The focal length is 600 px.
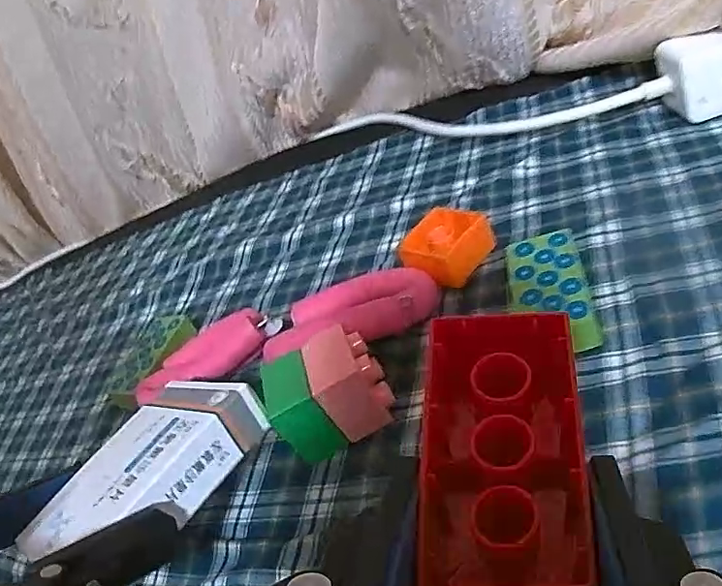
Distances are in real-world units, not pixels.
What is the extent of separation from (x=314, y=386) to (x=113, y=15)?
401 millimetres

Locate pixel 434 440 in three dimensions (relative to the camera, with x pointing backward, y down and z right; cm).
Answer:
(-11.3, 2.8, 1.4)

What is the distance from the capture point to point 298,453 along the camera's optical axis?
0.238 metres

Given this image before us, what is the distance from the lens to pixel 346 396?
0.712 feet

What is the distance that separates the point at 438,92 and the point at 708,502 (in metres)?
0.359

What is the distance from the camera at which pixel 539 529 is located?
0.313 ft

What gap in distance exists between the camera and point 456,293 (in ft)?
0.877

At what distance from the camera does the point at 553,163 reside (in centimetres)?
31.6

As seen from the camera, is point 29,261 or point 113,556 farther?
point 29,261

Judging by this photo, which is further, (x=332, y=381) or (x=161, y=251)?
(x=161, y=251)

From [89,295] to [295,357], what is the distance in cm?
34.9

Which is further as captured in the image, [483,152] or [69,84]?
[69,84]

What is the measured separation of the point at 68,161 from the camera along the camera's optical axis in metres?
0.547

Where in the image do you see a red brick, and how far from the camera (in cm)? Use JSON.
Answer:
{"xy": [504, 461], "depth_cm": 10.9}

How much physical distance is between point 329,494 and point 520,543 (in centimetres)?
13.4

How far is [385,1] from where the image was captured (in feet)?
1.170

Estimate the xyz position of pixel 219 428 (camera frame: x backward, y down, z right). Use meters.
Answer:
(-0.198, 0.045, -0.050)

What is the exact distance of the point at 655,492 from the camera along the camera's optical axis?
0.503 feet
